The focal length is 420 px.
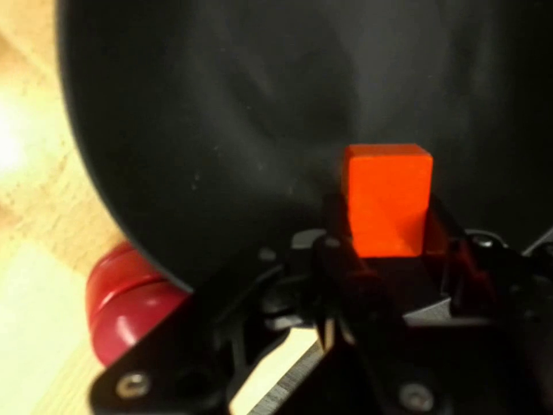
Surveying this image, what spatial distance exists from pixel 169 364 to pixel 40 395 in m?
0.201

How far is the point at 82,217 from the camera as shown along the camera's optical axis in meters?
0.186

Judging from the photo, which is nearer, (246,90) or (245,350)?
(245,350)

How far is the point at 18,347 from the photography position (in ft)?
0.716

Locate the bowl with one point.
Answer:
[300,98]

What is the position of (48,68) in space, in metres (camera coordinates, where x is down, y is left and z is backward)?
(-0.047, 0.077, -0.152)

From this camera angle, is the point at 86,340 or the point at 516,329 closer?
the point at 516,329

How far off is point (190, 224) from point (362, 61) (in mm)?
93

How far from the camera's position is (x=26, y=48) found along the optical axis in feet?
0.485

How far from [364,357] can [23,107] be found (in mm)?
147

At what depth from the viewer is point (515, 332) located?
0.078 metres

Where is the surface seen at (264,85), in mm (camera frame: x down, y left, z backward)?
(-47, 5, -166)

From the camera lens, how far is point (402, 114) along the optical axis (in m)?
0.177

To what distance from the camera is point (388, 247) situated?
0.148 meters

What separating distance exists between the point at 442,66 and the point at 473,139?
0.033 metres

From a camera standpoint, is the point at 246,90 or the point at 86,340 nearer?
the point at 246,90

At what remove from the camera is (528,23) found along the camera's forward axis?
14.5cm

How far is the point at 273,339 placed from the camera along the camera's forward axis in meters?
0.118
